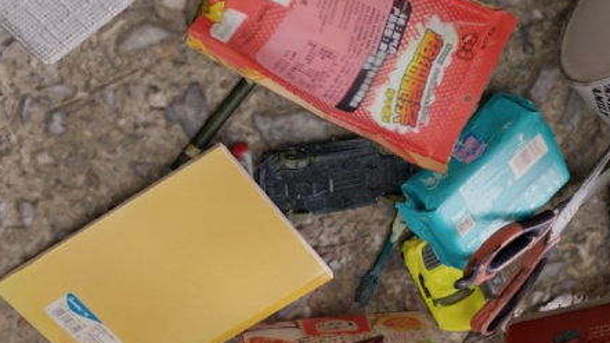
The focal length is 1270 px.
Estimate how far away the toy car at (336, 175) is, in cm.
96.2
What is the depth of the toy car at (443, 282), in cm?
103.5
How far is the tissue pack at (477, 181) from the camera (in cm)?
97.0
